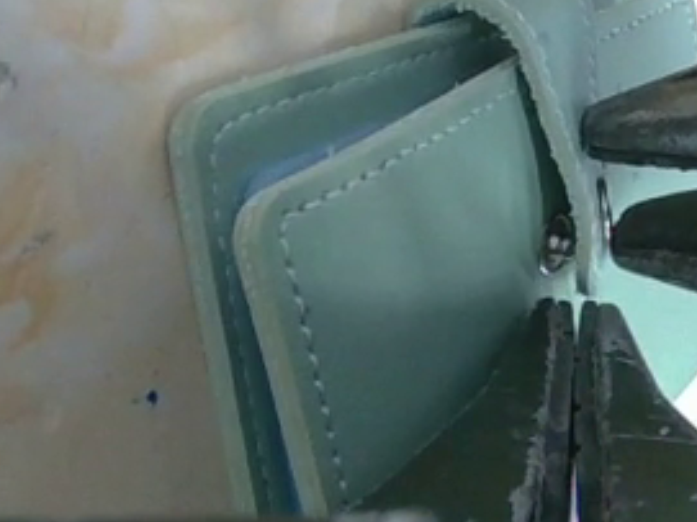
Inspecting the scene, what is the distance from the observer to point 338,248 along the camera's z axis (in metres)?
0.11

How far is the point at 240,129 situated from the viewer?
0.385 ft

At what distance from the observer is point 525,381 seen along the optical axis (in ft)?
0.36

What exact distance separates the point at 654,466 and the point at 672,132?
54 millimetres

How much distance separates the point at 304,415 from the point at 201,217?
0.02 metres

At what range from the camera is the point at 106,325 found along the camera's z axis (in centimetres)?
11.3

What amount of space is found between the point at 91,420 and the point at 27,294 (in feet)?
0.05

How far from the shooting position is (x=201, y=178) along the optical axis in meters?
0.12

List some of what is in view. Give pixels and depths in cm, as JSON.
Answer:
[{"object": "card holder", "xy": [392, 261], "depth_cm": 11.9}]

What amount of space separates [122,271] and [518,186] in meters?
0.05

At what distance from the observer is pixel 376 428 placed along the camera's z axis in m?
0.12

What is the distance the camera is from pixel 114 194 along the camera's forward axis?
0.366 ft

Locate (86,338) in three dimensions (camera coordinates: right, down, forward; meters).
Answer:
(-0.024, 0.007, 0.112)

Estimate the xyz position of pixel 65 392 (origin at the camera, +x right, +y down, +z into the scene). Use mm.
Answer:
(-25, 12, 111)

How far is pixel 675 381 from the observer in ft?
0.59
